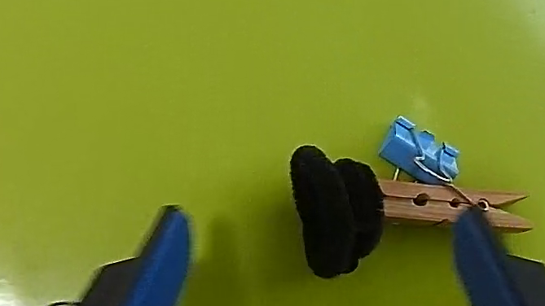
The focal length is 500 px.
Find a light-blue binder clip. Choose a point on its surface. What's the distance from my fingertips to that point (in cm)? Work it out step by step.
Where the fingertips would meet: at (323, 224), depth ≈ 13.1 cm
Light-blue binder clip: at (410, 150), depth ≈ 15.9 cm
Ahead = object depth - fingertip depth = 15.9 - 13.1 = 2.8 cm
Right of the fingertips ≈ 2.8 cm
Down from the fingertips ≈ -1.6 cm
Total distance = sqrt(ahead^2 + right^2 + down^2) = sqrt(2.8^2 + 2.8^2 + (-1.6)^2) = 4.3 cm
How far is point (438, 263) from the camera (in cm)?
15.6
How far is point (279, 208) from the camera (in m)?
0.153
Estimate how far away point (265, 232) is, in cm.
14.9
